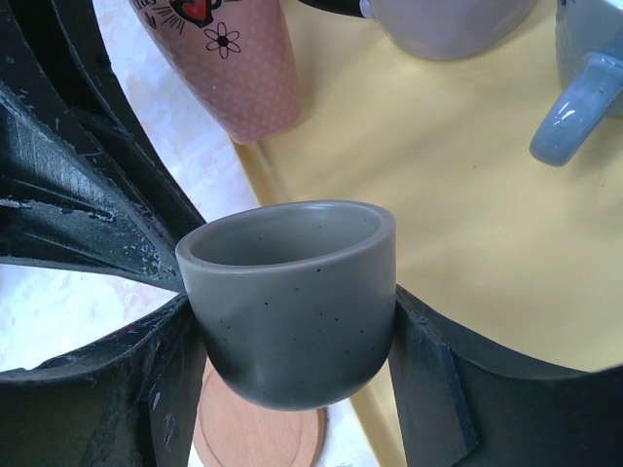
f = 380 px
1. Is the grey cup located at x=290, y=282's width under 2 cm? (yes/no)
no
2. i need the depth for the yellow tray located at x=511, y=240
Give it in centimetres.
17.9 cm
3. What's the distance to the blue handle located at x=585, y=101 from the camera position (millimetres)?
113 mm
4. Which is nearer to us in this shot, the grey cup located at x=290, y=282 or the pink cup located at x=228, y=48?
the grey cup
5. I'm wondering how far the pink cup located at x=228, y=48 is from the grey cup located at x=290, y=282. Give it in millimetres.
133 mm
